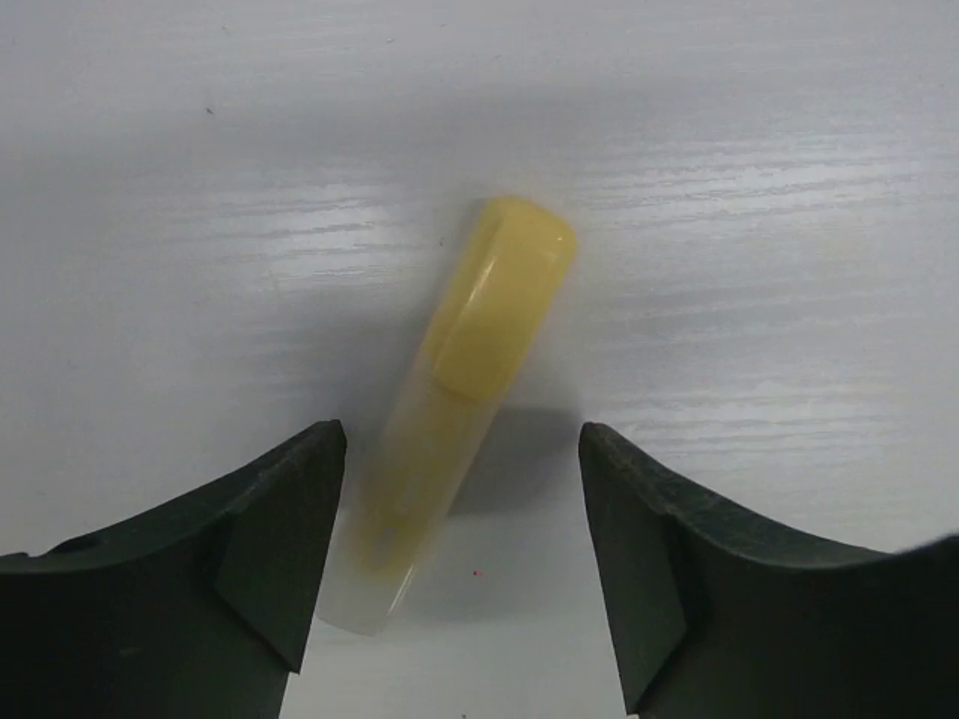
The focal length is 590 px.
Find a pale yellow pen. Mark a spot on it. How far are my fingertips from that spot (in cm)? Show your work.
Where the fingertips would meet: at (460, 431), depth ≈ 14.9 cm
Pale yellow pen: at (520, 247), depth ≈ 12.8 cm
Ahead = object depth - fingertip depth = 12.8 - 14.9 = -2.1 cm
Right of the fingertips ≈ 1.4 cm
Down from the fingertips ≈ -4.2 cm
Distance = √(ahead² + right² + down²) = √((-2.1)² + 1.4² + (-4.2)²) = 4.9 cm
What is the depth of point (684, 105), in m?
0.13
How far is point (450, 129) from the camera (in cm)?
13.1
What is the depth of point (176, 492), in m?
0.15
